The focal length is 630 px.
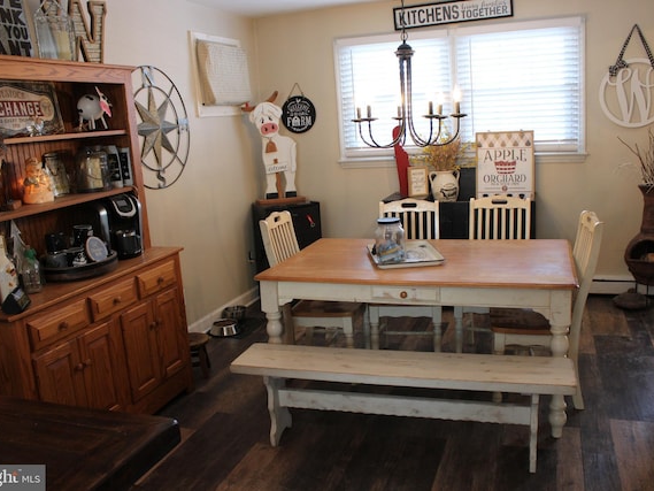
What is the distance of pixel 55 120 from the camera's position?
10.5 feet

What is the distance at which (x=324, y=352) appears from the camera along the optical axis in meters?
2.98

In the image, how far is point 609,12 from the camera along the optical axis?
4.49 m

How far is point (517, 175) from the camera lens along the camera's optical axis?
481cm

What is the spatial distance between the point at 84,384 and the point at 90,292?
1.36 feet

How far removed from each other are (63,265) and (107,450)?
180 cm

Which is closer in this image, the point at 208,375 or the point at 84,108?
the point at 84,108

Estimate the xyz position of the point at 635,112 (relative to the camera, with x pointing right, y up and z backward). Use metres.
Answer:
(2.26, 0.98, -4.57)

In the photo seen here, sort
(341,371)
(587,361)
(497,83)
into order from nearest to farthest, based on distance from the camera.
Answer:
(341,371) < (587,361) < (497,83)

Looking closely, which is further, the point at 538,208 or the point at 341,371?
the point at 538,208

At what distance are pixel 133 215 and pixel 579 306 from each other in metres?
2.32

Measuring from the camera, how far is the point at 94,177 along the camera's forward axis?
10.6ft

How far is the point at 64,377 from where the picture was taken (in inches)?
107

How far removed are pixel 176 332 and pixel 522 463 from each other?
1922mm

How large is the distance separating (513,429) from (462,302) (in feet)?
2.34

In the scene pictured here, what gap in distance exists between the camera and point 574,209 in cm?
484

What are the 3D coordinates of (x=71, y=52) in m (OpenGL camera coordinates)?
(-1.22, 0.92, -3.00)

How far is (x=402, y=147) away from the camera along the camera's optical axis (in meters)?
5.13

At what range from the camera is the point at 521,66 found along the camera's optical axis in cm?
480

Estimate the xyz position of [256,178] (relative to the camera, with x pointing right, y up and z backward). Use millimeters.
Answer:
(-613, 583, -5479)

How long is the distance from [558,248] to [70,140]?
266cm

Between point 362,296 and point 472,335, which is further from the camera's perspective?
point 472,335

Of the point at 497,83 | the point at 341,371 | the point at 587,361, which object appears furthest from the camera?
the point at 497,83
